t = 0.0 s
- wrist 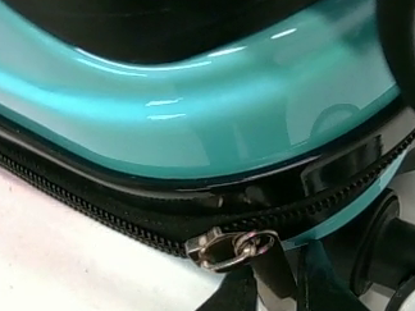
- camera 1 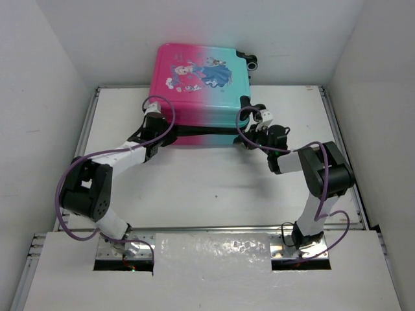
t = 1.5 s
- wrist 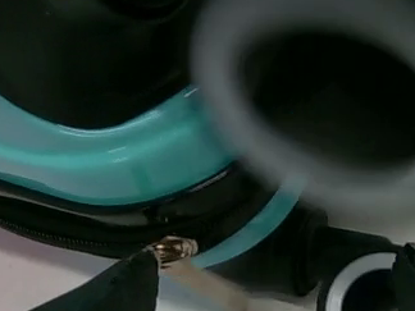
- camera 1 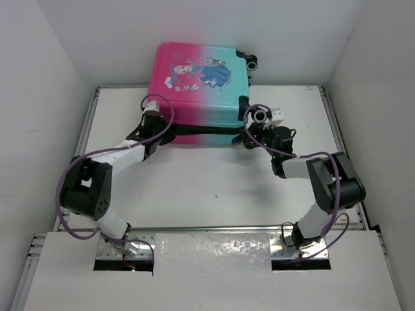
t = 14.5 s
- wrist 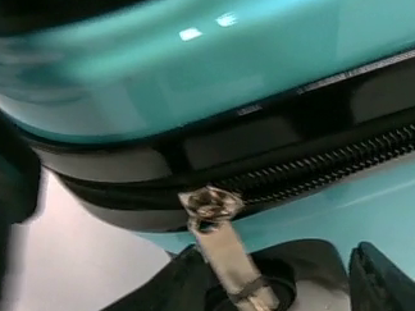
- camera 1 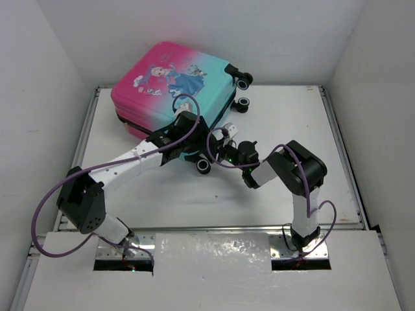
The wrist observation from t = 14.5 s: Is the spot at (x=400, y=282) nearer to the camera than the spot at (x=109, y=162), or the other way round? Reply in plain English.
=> The spot at (x=400, y=282) is closer to the camera.
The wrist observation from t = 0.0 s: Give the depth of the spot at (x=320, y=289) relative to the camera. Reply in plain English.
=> That's 10.3 centimetres.
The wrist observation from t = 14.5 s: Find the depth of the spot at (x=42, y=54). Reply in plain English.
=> It's 10.4 centimetres away.
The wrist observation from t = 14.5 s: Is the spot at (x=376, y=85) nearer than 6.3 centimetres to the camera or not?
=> no
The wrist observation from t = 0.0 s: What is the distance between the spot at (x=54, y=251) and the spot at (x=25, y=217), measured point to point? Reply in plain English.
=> About 3.0 centimetres apart.
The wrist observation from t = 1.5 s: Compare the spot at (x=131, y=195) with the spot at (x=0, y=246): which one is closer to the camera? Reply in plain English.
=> It looks like the spot at (x=131, y=195) is nearer.
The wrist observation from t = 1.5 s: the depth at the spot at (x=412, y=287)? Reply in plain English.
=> Maybe 11.9 centimetres.
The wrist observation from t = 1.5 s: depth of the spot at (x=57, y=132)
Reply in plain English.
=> Its depth is about 13.8 centimetres.
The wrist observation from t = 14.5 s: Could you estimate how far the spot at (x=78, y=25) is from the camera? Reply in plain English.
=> The spot at (x=78, y=25) sits about 10.0 centimetres away.
